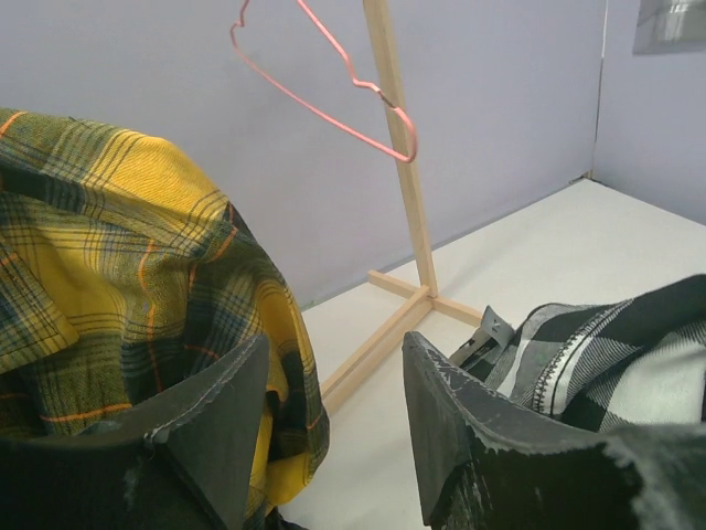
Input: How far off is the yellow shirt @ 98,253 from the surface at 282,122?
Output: 49.6 centimeters.
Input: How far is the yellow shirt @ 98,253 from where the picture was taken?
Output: 19.0 centimeters.
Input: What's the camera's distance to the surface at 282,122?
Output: 63.9 centimeters.
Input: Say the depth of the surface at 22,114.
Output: 18.2 centimeters.
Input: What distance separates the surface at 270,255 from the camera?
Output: 73.5 centimeters.
